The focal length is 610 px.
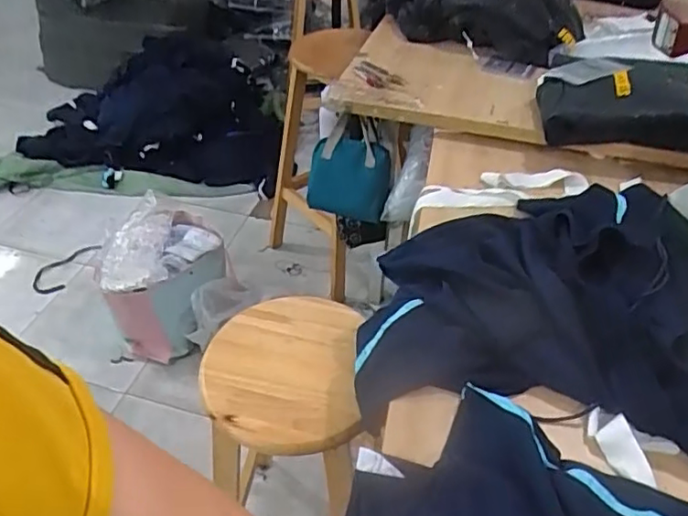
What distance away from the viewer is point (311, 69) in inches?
63.14

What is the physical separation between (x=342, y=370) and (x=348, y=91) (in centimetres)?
56.1

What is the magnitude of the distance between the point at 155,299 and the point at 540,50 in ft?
3.66

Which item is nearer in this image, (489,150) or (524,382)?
(524,382)

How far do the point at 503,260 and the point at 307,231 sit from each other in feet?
4.31

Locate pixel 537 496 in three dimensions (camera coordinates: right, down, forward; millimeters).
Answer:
(190, 234, 602)

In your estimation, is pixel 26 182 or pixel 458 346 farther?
pixel 26 182

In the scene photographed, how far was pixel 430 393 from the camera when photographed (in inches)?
28.57

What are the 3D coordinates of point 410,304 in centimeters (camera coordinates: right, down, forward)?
(8.6, 6.0, 79.8)

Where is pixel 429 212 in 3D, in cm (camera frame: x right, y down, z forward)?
(14.1, -7.5, 101.1)

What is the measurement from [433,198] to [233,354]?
0.41 m

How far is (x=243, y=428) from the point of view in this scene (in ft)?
2.85

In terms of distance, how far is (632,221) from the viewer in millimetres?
829

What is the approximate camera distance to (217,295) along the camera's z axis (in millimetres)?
1668

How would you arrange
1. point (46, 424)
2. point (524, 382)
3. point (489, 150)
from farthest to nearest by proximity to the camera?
point (489, 150)
point (524, 382)
point (46, 424)

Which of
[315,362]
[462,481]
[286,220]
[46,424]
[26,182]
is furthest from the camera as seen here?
[26,182]

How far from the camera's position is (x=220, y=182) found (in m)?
2.33

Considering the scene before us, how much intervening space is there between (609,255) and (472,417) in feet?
0.87

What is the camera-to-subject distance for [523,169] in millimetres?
1095

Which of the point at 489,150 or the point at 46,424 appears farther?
the point at 489,150

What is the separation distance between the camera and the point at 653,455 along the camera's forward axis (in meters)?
0.67

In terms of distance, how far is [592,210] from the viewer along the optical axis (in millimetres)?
885

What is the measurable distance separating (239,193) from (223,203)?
0.07m
